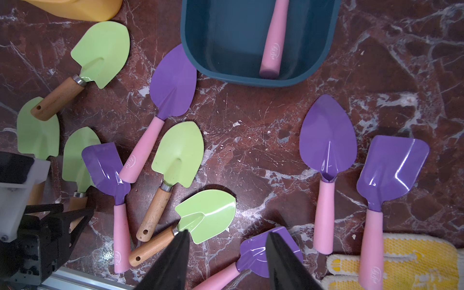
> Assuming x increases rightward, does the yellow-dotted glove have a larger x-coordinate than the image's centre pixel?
yes
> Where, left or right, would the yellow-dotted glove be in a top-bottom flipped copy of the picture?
right
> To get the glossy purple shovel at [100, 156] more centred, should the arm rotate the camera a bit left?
yes
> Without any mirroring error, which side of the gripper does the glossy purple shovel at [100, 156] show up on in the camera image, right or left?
left
